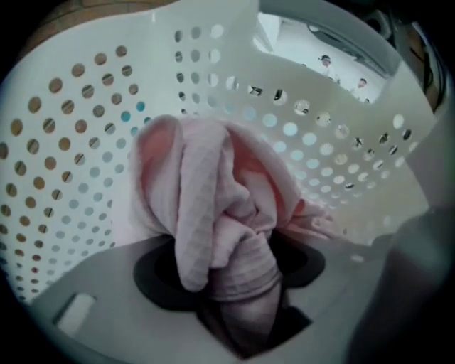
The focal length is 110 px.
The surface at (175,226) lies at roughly 0.079 metres from the camera.
